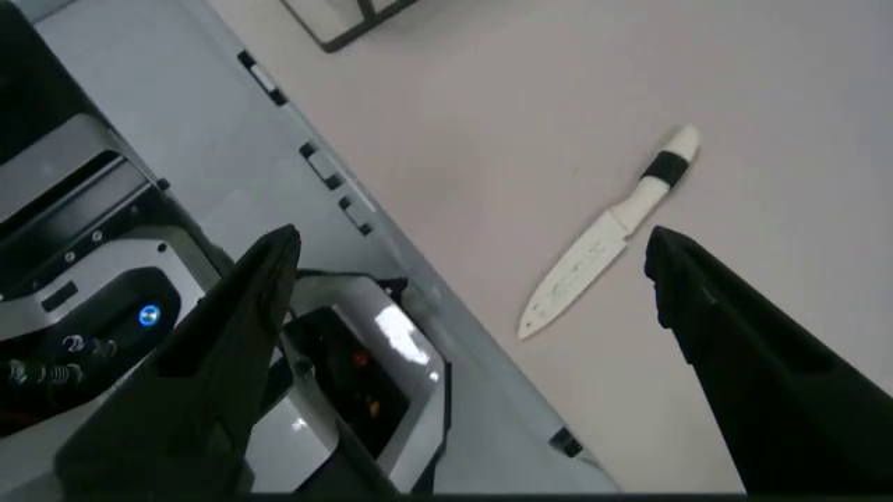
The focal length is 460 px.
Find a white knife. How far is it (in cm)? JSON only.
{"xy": [600, 244], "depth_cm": 31.8}
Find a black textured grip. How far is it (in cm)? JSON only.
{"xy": [667, 168], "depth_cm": 32.3}
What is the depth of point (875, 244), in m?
0.30
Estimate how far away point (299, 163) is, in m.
1.20
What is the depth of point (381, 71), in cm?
39.3
